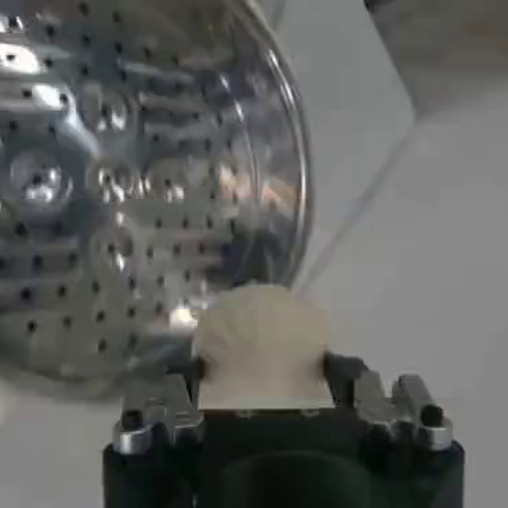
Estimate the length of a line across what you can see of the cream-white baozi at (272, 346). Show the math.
True span ≈ 6.1 cm
Edge pixels: (195, 346), (327, 346)
Span in the image = 327 - 195 = 132 px
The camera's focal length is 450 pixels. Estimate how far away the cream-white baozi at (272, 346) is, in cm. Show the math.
Distance from the camera = focal length × true span / span in the image = 450 × 6.1 / 132 = 20.8 cm
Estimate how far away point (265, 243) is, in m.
0.383
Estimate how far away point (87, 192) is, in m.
0.340
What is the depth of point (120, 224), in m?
0.357
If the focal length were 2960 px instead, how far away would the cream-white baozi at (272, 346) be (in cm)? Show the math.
Distance from the camera = focal length × true span / span in the image = 2960 × 6.1 / 132 = 136.8 cm
